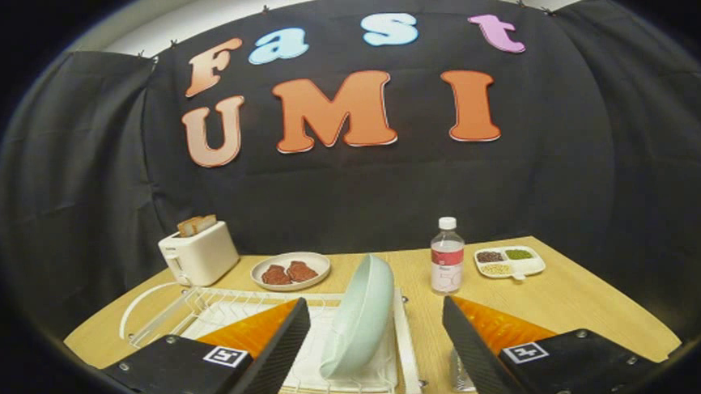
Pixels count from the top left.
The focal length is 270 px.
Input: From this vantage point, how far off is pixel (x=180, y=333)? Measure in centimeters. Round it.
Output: roughly 35 centimeters
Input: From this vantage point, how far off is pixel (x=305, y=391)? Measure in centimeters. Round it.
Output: roughly 23 centimeters
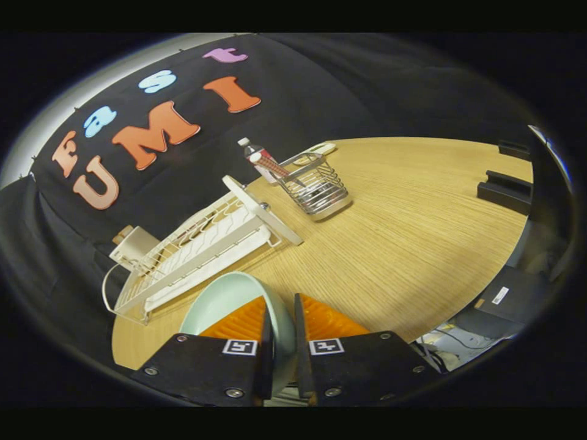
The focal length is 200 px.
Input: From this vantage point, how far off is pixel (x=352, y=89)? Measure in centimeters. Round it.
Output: roughly 72 centimeters
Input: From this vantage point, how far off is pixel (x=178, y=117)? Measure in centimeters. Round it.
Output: roughly 59 centimeters
